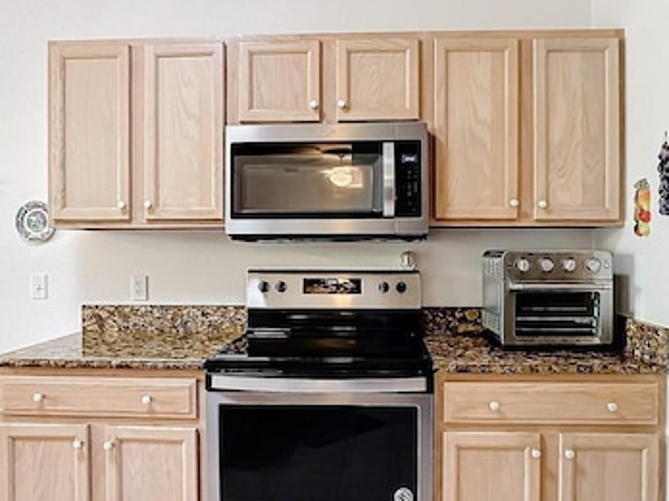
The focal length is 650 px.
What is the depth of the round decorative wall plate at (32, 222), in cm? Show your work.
Edge pixels: (34, 200), (34, 244)
Physical size ≈ 20.4 cm
Size in the image = 244 − 200 = 44 px
Distance from the camera = focal length × physical size ÷ size in the image = 650 × 20.4 ÷ 44 = 301.4 cm
